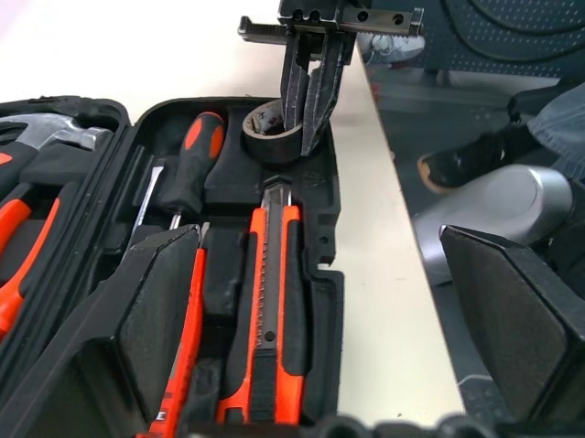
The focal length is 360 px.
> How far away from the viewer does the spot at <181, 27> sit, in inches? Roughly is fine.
About 15 inches from the camera.
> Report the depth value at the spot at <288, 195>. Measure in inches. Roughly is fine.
Around 9 inches.
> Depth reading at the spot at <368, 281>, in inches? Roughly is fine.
Roughly 8 inches.
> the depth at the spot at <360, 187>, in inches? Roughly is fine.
Depth: 10 inches.
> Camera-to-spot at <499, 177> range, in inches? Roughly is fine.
The spot at <499, 177> sits about 15 inches away.
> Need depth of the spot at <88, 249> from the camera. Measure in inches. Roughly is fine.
I'd say 8 inches.
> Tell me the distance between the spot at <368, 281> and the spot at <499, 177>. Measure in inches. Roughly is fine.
Just about 10 inches.
